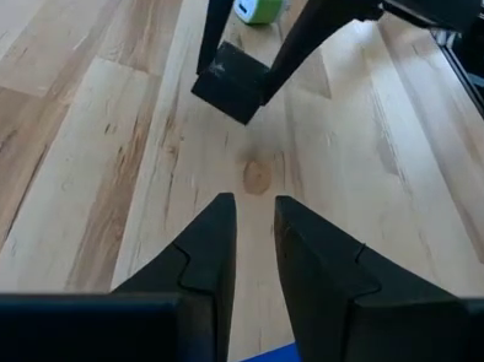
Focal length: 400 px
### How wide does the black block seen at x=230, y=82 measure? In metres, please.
About 0.032 metres across.

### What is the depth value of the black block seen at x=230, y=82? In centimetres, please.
Somewhere near 20.4 centimetres.

